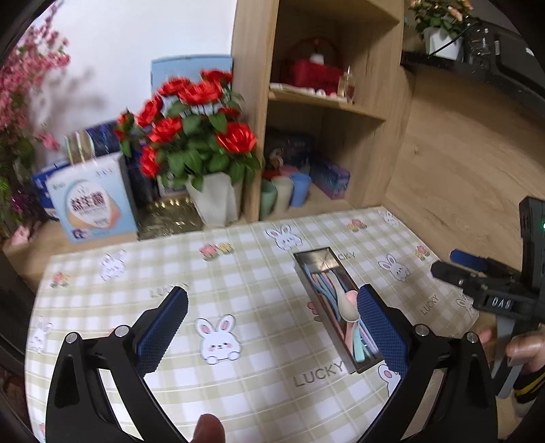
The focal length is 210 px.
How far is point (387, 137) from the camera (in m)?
0.58
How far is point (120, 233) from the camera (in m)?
0.53
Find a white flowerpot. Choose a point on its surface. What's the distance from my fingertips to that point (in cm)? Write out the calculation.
Where the fingertips would meet: at (270, 281), depth: about 13.1 cm
White flowerpot: at (218, 202), depth: about 52.4 cm
Ahead = object depth - fingertip depth = 52.4 - 13.1 = 39.3 cm
Right of the fingertips: about -13.4 cm
Down from the fingertips: about -9.8 cm
Straight-line distance = sqrt(ahead^2 + right^2 + down^2) = sqrt(39.3^2 + (-13.4)^2 + (-9.8)^2) = 42.7 cm
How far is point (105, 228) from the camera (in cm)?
49.3
